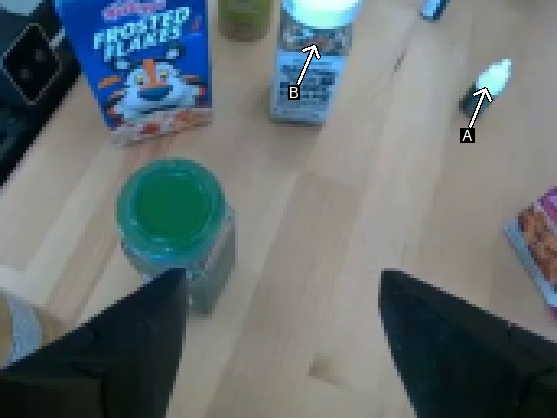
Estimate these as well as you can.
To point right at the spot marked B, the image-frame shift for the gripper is up.
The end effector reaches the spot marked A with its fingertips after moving 16 centimetres right, 3 centimetres up and 22 centimetres forward.
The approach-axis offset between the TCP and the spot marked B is 17 centimetres.
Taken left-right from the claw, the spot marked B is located 3 centimetres right.
